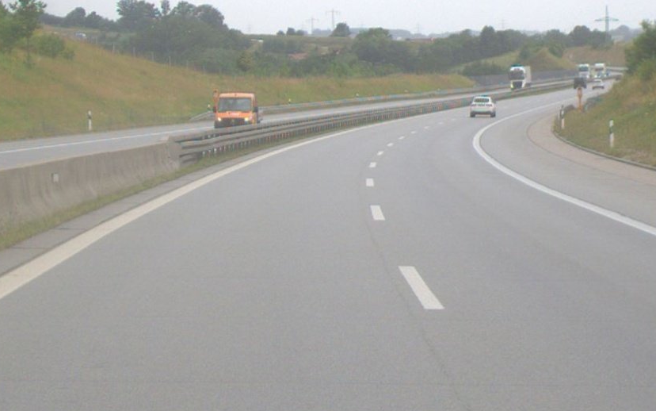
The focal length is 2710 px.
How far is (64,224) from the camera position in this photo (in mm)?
34260

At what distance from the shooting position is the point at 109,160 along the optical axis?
45551 mm

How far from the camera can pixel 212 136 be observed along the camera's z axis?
71.2 m

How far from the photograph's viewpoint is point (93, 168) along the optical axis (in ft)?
140

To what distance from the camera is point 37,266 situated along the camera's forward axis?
25877mm
